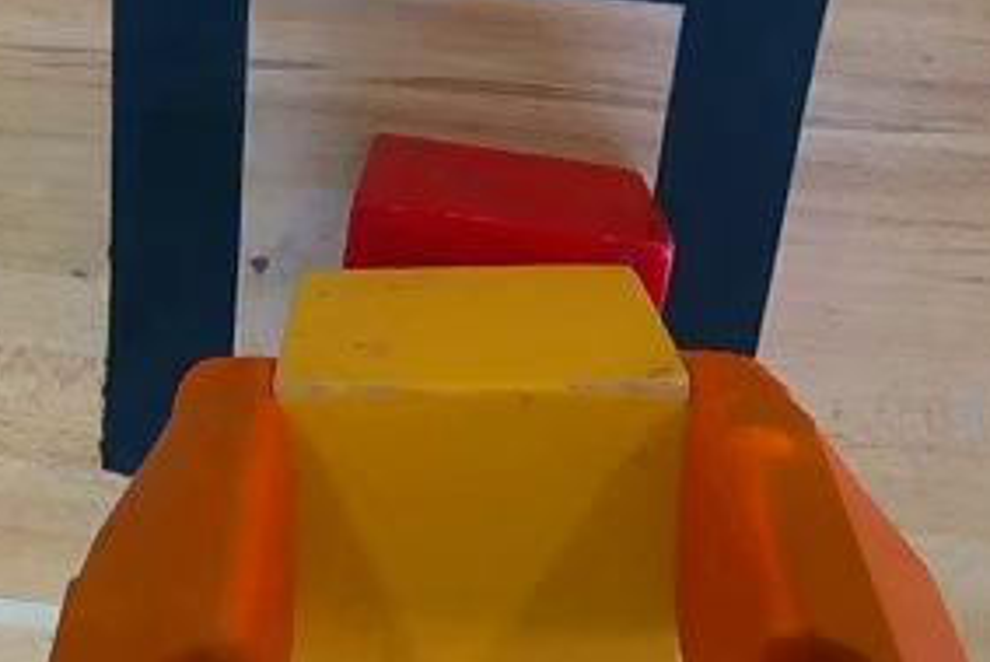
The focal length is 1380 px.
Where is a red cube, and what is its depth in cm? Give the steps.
Pixel: (505, 204)
Edges: (354, 198), (670, 238)
Apparent size = √((670 - 354)² + (238 - 198)²) = 319 px
Real size ≈ 4.0 cm
Distance from the camera = focal length · real size / apparent size = 1380 · 4.0 / 319 = 17.3 cm
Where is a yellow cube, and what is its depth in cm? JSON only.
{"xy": [481, 481], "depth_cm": 13.7}
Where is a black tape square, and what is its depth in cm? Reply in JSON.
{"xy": [180, 92], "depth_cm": 20.3}
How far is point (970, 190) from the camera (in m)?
0.20
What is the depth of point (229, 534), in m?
0.12
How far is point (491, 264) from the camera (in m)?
0.17
